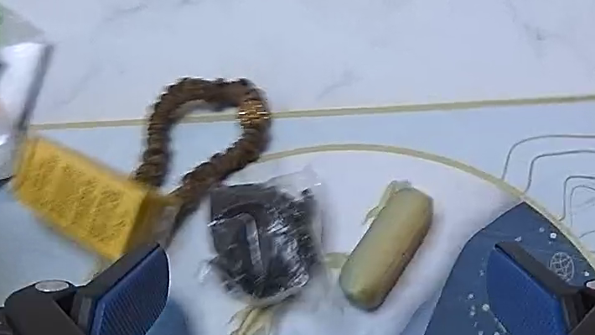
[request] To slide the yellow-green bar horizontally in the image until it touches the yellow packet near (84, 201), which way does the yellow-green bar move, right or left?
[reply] left
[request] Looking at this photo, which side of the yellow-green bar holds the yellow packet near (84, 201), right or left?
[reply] left
